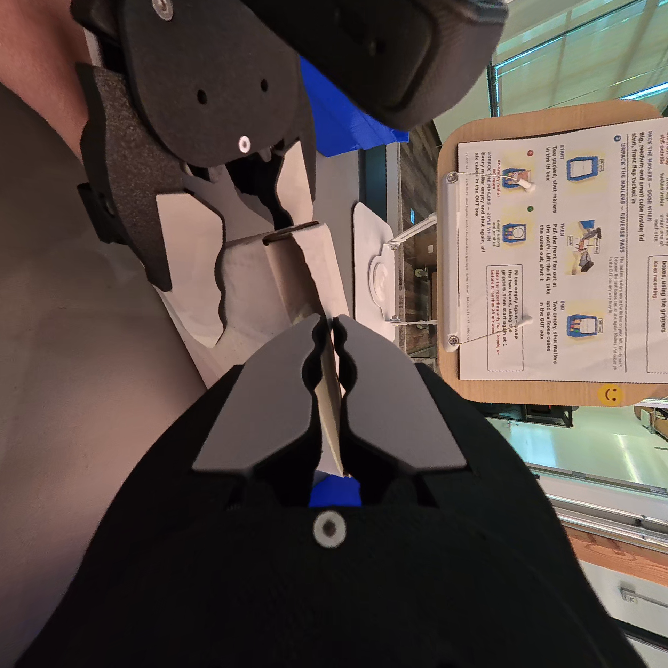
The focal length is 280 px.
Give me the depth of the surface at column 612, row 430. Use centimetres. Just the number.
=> 381.9
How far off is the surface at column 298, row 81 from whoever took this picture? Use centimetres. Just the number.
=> 12.3
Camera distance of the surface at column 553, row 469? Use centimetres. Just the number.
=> 334.6
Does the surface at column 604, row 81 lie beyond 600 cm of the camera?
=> Nope.
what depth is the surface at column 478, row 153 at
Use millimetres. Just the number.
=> 331
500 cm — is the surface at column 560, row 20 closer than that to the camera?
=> Yep.
